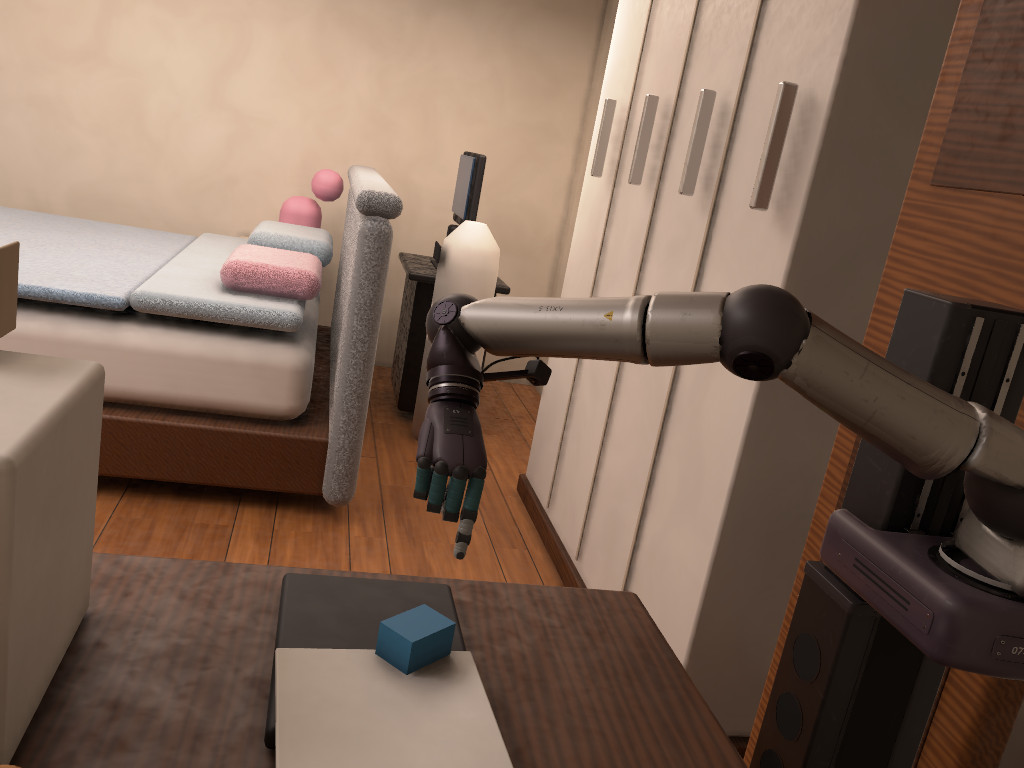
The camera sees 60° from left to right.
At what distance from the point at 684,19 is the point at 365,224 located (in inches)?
46.22

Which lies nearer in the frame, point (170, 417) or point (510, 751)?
point (510, 751)

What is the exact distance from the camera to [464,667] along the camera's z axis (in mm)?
988

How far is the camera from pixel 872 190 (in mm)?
1873

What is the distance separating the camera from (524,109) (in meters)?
5.153

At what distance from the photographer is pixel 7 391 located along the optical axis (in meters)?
0.804

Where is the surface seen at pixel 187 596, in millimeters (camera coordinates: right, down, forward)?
(-398, 261, 1086)

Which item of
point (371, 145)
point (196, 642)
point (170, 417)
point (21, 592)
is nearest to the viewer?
point (21, 592)

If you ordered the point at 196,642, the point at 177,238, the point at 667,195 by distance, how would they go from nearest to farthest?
the point at 196,642 < the point at 667,195 < the point at 177,238

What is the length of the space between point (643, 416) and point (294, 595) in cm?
162.0

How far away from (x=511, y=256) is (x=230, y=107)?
70.40 inches

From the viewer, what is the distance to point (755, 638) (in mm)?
2140

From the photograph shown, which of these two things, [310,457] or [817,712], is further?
[310,457]

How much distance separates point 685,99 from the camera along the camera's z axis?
254.9cm

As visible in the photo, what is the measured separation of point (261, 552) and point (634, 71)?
6.669 ft

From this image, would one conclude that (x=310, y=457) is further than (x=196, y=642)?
Yes

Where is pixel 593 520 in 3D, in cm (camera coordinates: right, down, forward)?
(26.4, 44.2, 286.6)

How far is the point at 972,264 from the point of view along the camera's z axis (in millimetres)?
1464

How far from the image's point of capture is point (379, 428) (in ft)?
14.030

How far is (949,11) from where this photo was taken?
1.796 metres

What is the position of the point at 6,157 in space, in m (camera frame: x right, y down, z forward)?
(-2.691, -1.206, 4.714)

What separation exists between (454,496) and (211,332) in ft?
7.760

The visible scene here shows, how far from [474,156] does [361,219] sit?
1470 mm
